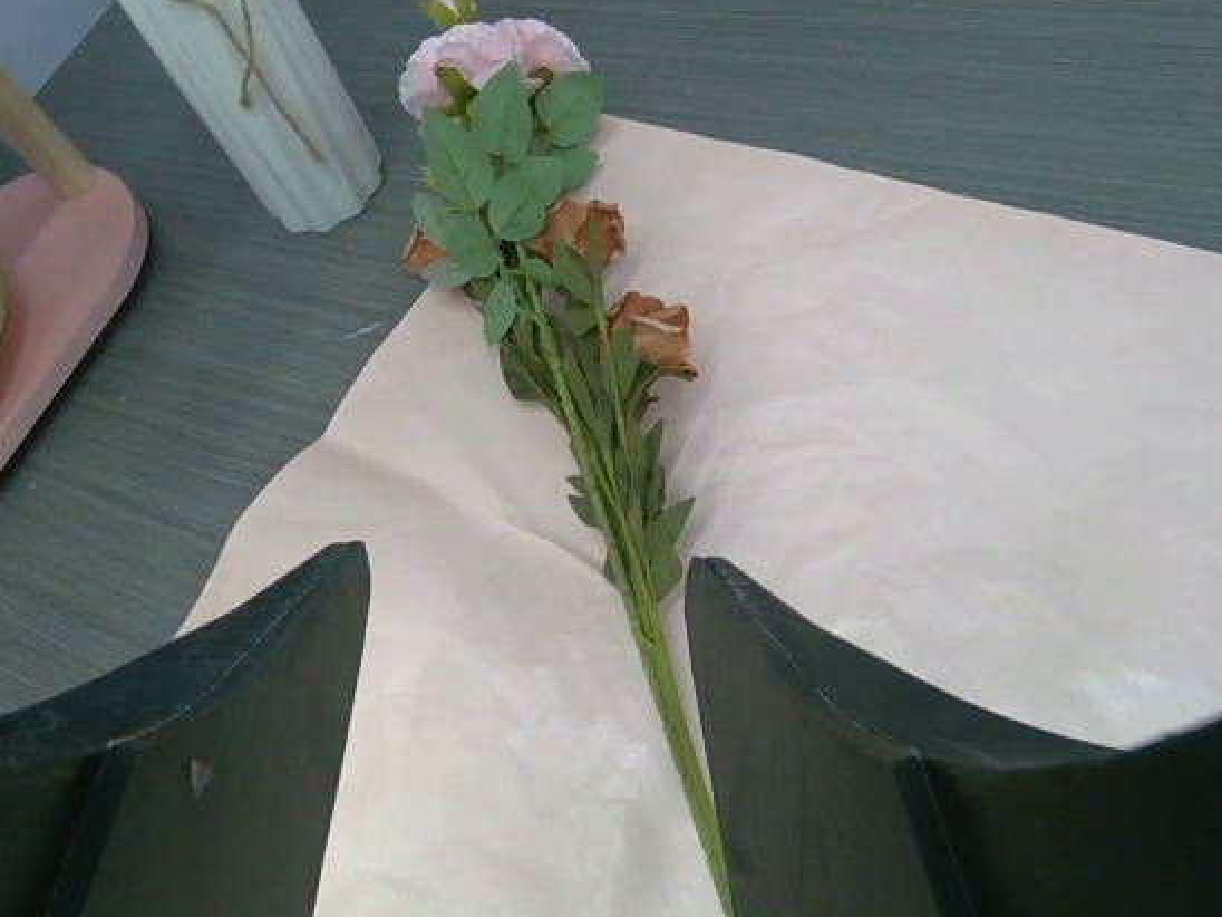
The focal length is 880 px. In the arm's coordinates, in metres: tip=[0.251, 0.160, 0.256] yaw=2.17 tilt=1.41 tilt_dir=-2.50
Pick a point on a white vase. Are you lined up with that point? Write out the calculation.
White vase: pixel (219, 18)
Where the gripper would land, going straight down: (684, 804)
Error right in the picture ≈ -0.181 m
Error up in the picture ≈ 0.345 m
Picture right, in the arm's axes = (cos(yaw), sin(yaw)) = (cos(2.17), sin(2.17)) = (-0.564, 0.826)
Picture up, in the arm's axes = (-sin(yaw), cos(yaw)) = (-0.826, -0.564)
Move = error right × picture right + error up × picture up = -0.181 × (-0.564, 0.826) + 0.345 × (-0.826, -0.564) = (-0.183, -0.344) m
Target = tip + move = (0.251, 0.160) + (-0.183, -0.344) = (0.068, -0.184) m
Distance to move = √((-0.183)² + (-0.344)²) = 0.390 m
Lined up (within 0.02 m)? 0.390 ≥ 0.02, so no
